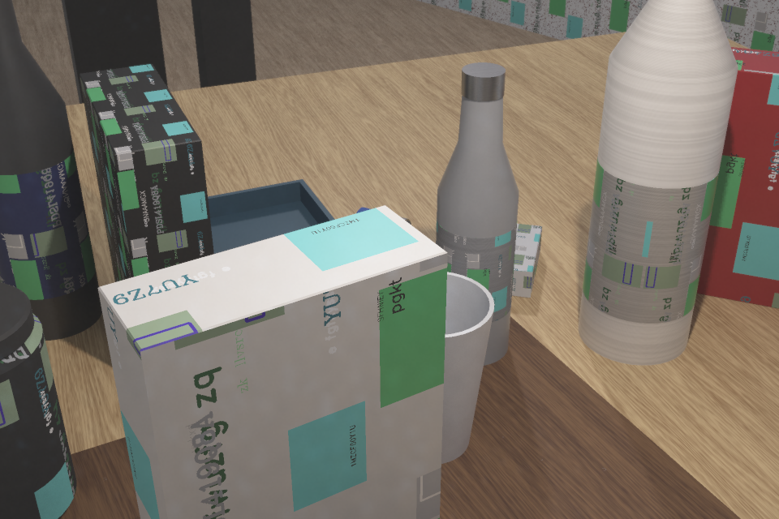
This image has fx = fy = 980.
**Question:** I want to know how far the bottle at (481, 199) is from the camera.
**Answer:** about 0.694 m

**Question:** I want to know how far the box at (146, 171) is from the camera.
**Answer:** about 0.662 m

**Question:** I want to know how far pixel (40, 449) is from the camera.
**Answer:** about 0.590 m

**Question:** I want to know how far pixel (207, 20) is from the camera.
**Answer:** about 2.454 m

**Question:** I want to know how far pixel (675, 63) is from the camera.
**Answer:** about 0.652 m

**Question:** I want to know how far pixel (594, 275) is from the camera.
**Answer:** about 0.760 m

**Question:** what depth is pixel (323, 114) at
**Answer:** about 1.215 m

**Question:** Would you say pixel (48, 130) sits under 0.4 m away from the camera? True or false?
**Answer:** false

